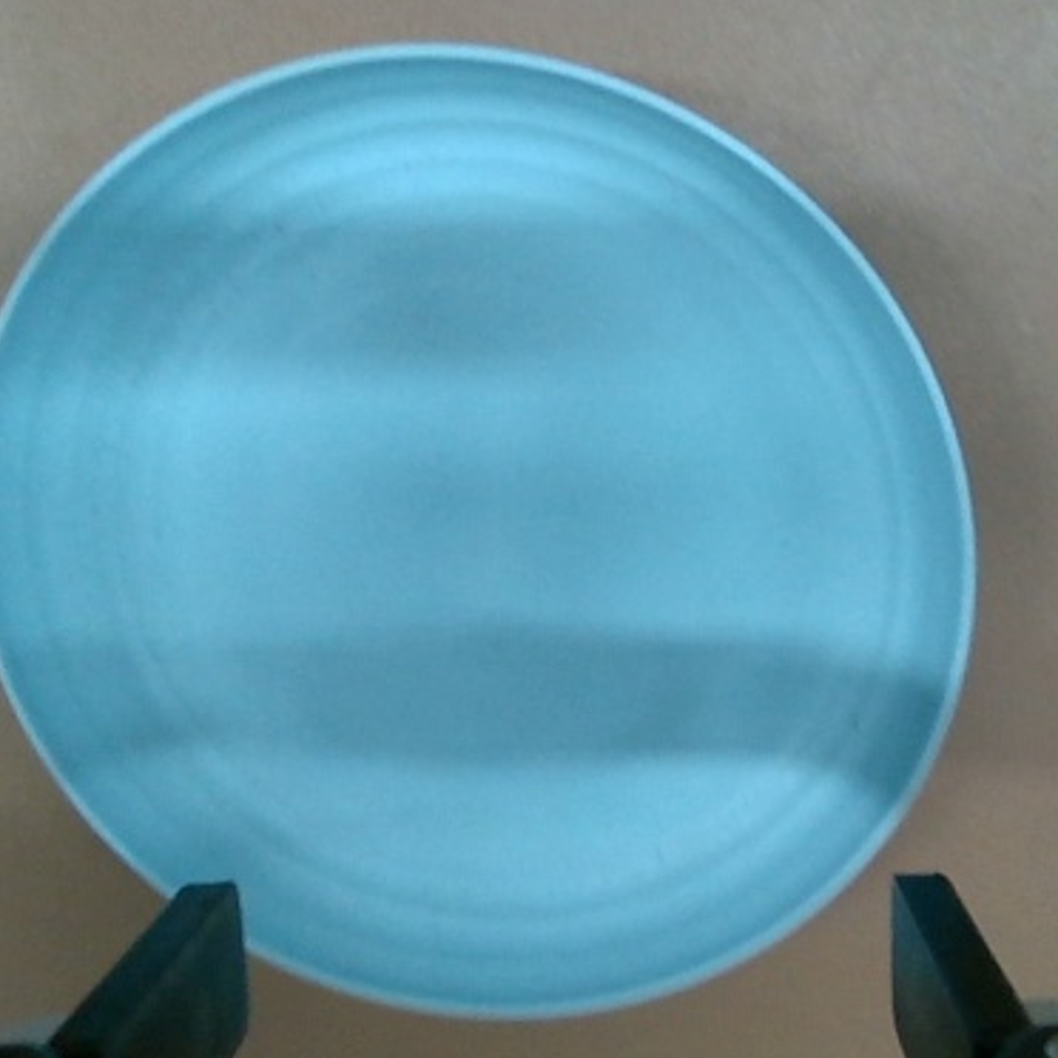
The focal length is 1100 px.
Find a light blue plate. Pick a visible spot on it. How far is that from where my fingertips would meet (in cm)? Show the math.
Where the fingertips would meet: pixel (571, 891), depth: about 16.4 cm
Light blue plate: pixel (467, 527), depth: about 23.5 cm
Forward = object depth - fingertip depth = 23.5 - 16.4 = 7.1 cm
Right of the fingertips: about -2.7 cm
Down from the fingertips: about -5.2 cm
Distance = sqrt(forward^2 + right^2 + down^2) = sqrt(7.1^2 + (-2.7)^2 + (-5.2)^2) = 9.2 cm
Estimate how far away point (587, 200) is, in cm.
21.3
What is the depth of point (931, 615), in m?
0.218
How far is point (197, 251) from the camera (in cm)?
21.9
